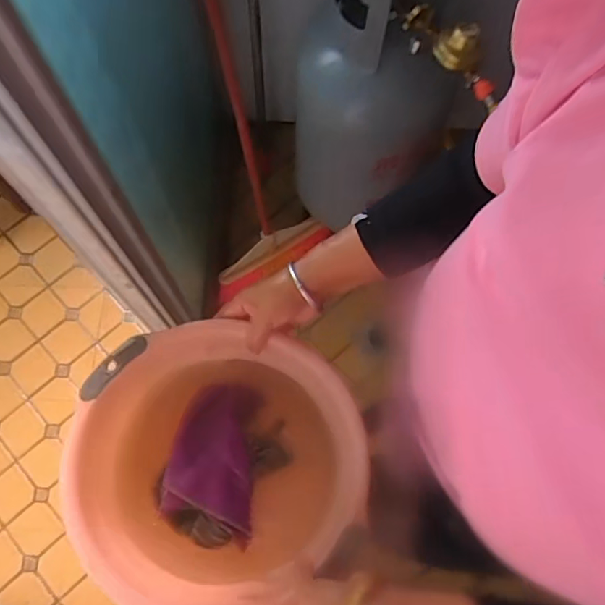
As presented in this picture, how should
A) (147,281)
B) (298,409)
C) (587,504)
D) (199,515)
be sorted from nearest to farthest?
(587,504) < (199,515) < (298,409) < (147,281)

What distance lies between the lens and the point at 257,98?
1.47 metres

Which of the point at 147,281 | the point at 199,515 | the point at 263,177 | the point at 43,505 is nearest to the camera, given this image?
the point at 199,515

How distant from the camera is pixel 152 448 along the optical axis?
21.15 inches

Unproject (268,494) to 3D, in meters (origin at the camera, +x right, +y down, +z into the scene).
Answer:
(-0.038, 0.216, 0.536)

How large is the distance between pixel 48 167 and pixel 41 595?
1062 mm

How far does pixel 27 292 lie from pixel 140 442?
1.00m

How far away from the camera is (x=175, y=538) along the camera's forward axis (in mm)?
506

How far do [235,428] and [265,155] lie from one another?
3.453 ft

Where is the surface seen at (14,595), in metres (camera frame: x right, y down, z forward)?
(-0.661, 0.673, 1.068)

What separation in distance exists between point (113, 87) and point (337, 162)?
55.7 centimetres

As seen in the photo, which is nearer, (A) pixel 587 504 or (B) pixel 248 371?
(A) pixel 587 504

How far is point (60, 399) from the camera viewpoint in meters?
1.23

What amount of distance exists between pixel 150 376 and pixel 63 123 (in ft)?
0.85

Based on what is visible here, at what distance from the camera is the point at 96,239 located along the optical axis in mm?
597

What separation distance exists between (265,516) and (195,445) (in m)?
0.11

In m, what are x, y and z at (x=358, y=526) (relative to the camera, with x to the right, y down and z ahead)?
(0.053, 0.211, 0.449)

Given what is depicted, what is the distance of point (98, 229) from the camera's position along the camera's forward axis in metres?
0.57

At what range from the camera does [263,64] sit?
1364mm

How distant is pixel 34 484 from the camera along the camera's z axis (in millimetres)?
1153

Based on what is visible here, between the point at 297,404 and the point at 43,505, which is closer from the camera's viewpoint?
the point at 297,404

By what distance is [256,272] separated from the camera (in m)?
1.32

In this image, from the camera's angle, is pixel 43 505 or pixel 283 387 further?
pixel 43 505
